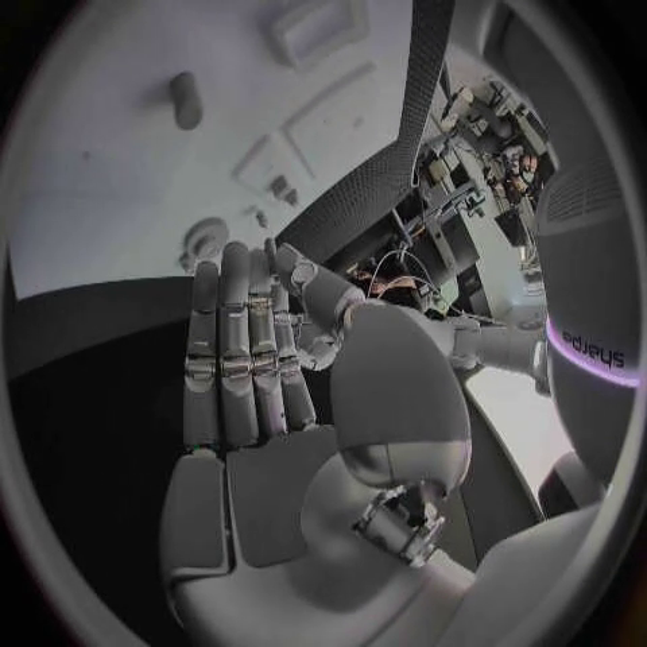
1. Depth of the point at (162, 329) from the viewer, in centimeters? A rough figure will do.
around 31 cm
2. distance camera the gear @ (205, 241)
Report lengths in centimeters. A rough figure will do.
around 20 cm
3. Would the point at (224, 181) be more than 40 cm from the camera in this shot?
no
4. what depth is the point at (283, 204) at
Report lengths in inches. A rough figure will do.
around 10 in
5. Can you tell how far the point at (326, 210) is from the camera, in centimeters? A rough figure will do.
around 37 cm
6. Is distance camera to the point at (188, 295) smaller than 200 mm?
no
